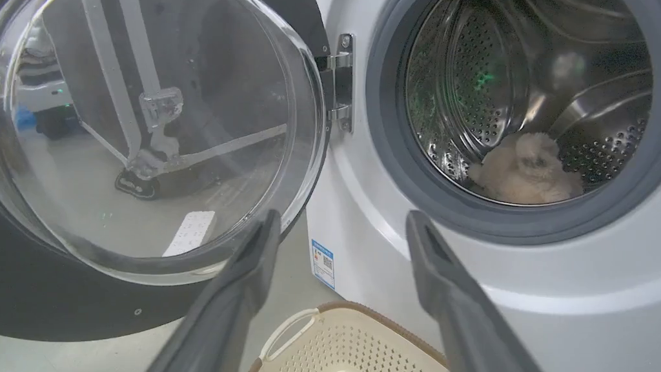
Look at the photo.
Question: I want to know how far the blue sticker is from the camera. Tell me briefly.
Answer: I'd estimate 688mm.

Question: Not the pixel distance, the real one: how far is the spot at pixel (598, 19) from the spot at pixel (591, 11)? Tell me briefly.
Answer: That's roughly 16mm.

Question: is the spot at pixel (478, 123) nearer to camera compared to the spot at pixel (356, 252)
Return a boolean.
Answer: False

